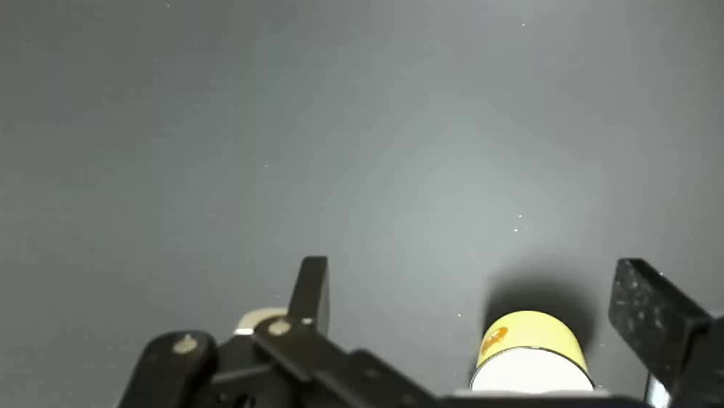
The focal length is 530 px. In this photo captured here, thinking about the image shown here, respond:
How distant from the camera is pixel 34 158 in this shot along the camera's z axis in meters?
0.584

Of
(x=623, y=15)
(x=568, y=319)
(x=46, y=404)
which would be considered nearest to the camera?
(x=623, y=15)

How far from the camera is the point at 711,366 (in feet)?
0.304

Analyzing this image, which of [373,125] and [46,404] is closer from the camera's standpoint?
[373,125]

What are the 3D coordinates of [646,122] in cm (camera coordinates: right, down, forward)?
(22.2, -6.4, 40.9)

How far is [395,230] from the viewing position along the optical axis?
0.484 metres

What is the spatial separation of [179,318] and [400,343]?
9.62 inches

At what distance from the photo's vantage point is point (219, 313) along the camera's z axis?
1.832ft

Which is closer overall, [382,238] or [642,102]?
[642,102]

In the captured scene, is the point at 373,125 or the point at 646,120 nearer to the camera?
the point at 646,120

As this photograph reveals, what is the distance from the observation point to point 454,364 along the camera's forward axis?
1.626 feet

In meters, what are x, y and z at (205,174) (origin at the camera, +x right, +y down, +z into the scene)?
(-0.155, -0.029, 0.528)

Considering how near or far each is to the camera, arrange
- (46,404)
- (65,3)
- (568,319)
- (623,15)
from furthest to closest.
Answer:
(46,404) → (65,3) → (568,319) → (623,15)

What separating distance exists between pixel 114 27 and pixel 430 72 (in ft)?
1.027

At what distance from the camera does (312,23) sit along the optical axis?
0.466 m

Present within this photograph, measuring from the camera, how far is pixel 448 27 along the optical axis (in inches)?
17.15

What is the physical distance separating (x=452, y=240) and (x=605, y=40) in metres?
0.202

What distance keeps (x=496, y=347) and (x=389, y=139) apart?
7.80 inches

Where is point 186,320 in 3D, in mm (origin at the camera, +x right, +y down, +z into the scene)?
(-189, 126, 572)

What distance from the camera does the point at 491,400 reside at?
9.5 cm

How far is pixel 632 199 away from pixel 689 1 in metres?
0.151

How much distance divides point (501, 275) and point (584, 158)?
0.403ft

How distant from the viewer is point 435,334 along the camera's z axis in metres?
0.495
